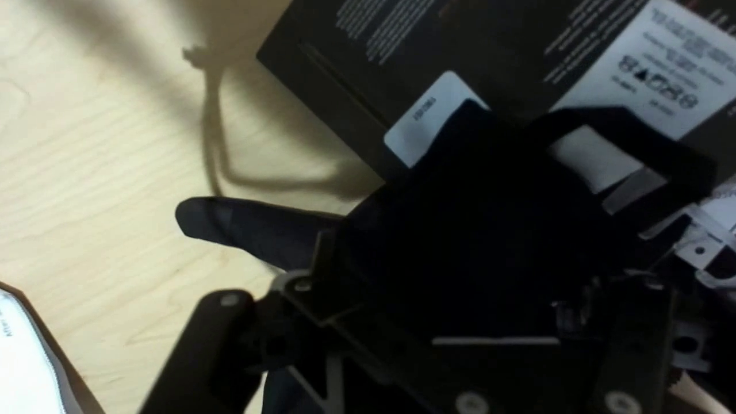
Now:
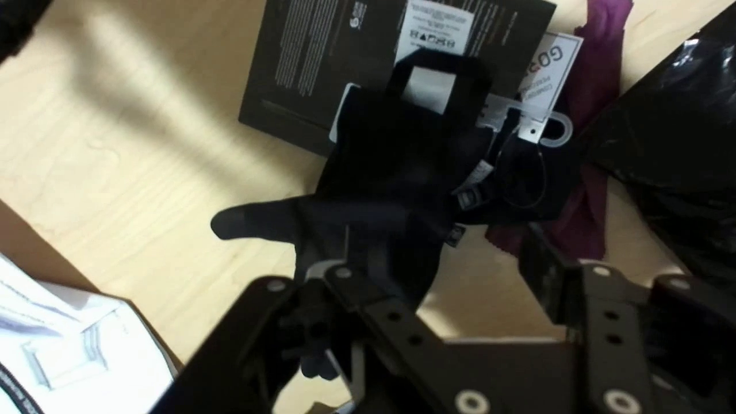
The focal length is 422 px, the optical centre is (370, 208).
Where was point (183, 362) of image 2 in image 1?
[87, 379]
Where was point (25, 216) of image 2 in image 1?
out of view
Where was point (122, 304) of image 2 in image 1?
[6, 296]
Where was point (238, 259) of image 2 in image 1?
[183, 276]
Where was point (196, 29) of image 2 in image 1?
out of view
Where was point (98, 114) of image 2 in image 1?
[2, 25]
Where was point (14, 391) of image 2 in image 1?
out of view
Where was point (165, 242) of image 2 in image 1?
[82, 231]
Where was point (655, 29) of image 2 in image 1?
out of view
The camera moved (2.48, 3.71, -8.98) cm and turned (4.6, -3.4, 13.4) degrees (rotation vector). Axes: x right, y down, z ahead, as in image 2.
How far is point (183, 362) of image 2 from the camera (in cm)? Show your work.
Same point in image 1: (87, 379)
Lens distortion: small
With the camera's turn undone = (87, 379) rotated by (-4.6, 3.4, -13.4) degrees = (162, 472)
Shift in y = 472 - 362 = 110 px
Pixels from centre = 472 - 208 = 264 px
Depth = (focal length * move down - pixels from centre * move ahead) / shift = (422 * 3.71 - 264 * (-8.98)) / 110 = (1565.62 - (-2370.72)) / 110 = 3936.34 / 110 = 35.8 cm
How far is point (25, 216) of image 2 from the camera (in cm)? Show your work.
Same point in image 1: out of view, so can't triangulate
Depth by eye ≈ 31.1 cm
